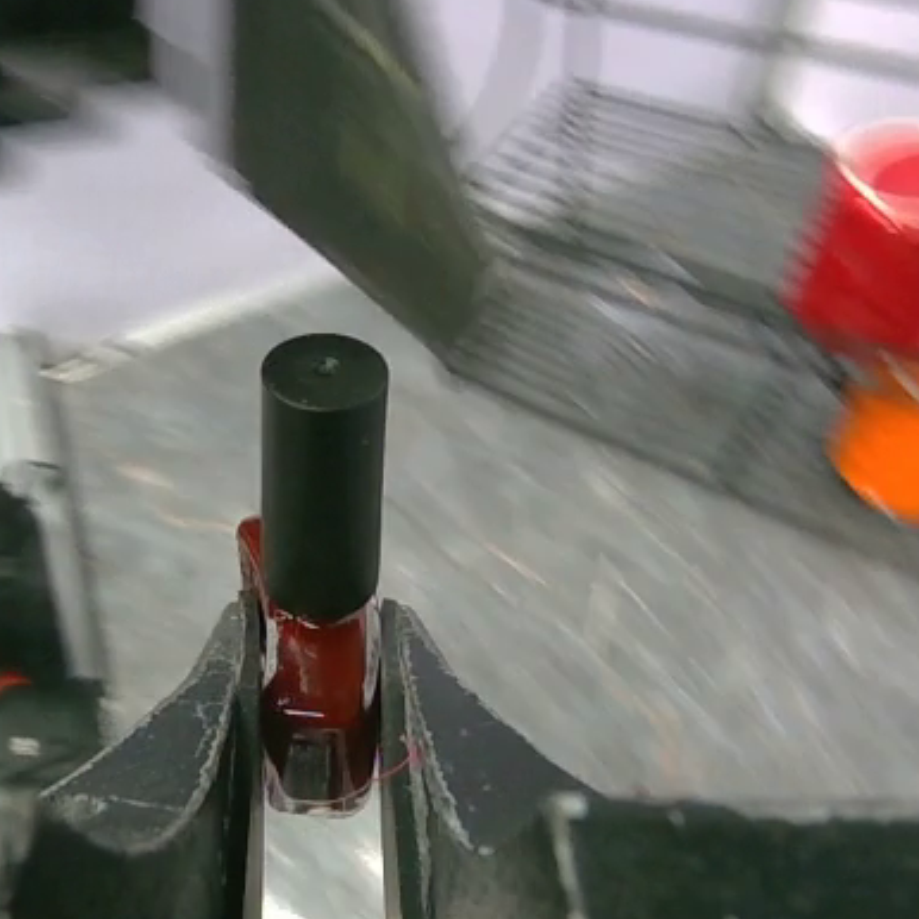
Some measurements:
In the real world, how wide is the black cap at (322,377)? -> 14 millimetres
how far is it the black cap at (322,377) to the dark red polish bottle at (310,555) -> 24 millimetres
